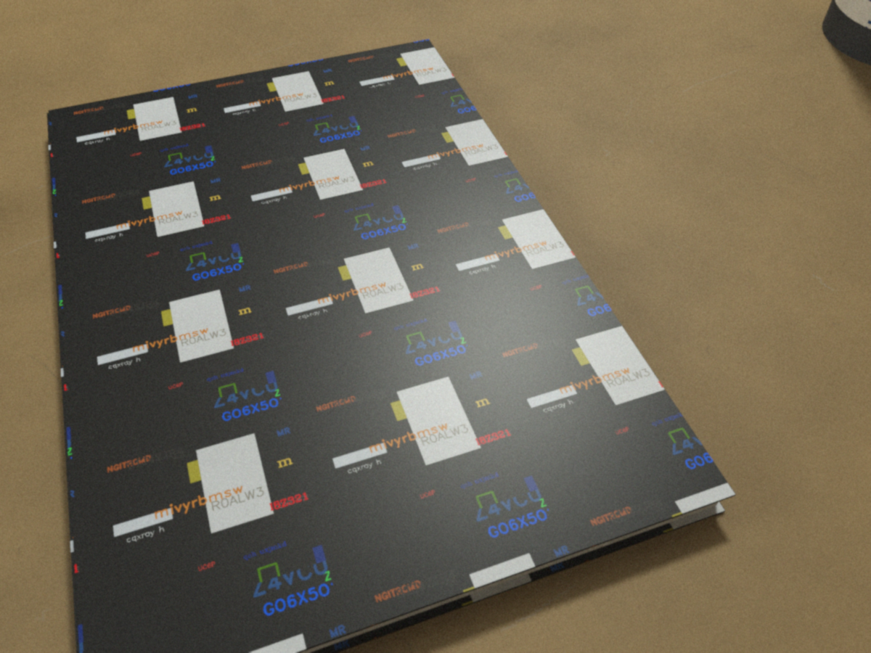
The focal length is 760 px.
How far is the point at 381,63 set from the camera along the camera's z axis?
32.5 cm

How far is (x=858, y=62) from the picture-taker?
0.345 m

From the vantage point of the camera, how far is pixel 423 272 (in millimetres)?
246

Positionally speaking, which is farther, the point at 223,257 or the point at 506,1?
the point at 506,1

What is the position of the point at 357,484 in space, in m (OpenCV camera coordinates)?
(-0.020, 0.041, 0.197)

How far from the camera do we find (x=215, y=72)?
1.112 feet

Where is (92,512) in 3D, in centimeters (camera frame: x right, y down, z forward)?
(-8.7, 4.7, 19.2)

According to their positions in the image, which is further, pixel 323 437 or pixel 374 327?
pixel 374 327

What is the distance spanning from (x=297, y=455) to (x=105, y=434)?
54 millimetres

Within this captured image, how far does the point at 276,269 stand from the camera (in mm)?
247

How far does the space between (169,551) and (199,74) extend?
9.05 inches

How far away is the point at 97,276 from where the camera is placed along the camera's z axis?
245 millimetres

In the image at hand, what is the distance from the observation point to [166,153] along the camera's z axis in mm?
285

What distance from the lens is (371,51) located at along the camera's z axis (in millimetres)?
332

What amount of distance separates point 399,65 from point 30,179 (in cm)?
15.4

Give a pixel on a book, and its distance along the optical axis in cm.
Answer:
(333, 366), 22.2 cm

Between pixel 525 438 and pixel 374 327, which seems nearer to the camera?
pixel 525 438

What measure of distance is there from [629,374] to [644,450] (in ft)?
0.082
